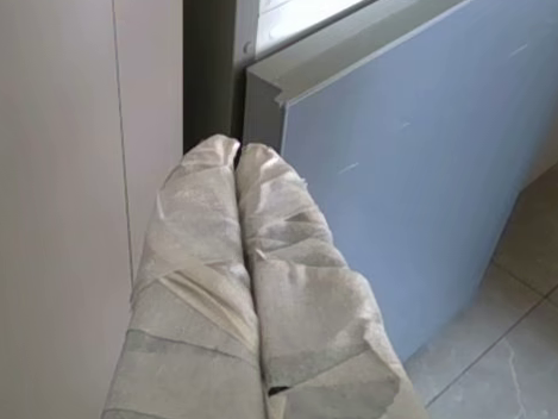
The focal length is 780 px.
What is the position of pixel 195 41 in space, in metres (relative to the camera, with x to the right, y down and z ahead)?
(-0.069, -0.137, 0.627)

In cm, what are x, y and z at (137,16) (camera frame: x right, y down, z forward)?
(-10.1, -13.8, 54.3)

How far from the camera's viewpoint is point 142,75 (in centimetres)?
58.2

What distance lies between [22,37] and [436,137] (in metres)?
0.51

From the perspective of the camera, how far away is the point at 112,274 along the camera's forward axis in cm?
69.3

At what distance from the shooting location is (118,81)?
1.850 feet

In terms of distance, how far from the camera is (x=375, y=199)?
83.7 centimetres

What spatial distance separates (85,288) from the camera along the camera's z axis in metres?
0.67

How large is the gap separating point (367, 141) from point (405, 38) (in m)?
0.10

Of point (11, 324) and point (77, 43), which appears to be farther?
point (11, 324)

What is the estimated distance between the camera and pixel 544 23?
0.92 m

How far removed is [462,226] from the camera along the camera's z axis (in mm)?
1121

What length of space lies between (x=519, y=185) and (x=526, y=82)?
25.9 centimetres

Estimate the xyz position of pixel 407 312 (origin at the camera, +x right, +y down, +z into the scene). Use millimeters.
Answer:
(180, 148, 1156)

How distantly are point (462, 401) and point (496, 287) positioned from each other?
254mm

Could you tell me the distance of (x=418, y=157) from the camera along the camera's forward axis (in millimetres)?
854

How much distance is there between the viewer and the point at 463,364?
4.459 ft

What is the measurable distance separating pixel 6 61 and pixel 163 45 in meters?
0.14

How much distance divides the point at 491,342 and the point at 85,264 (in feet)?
3.05
